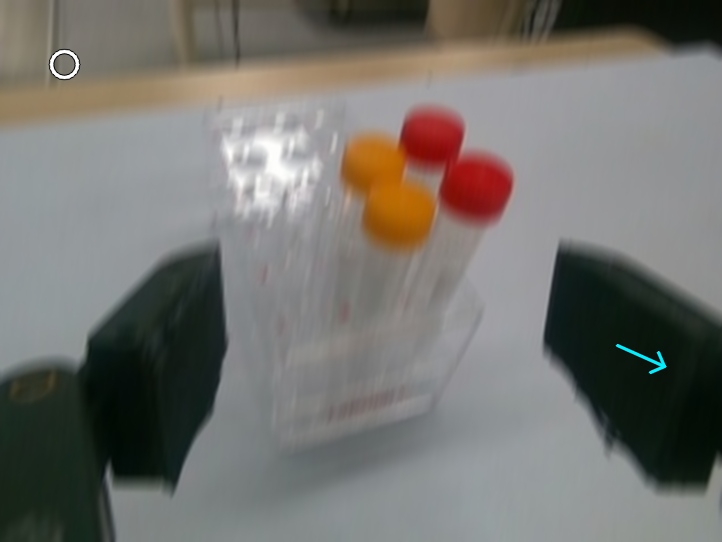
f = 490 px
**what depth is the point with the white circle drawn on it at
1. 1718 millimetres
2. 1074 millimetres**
1.

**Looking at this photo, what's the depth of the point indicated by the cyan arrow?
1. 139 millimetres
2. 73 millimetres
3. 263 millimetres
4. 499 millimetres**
2.

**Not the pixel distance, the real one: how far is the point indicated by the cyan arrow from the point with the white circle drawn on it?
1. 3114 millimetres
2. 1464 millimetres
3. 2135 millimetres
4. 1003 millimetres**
3.

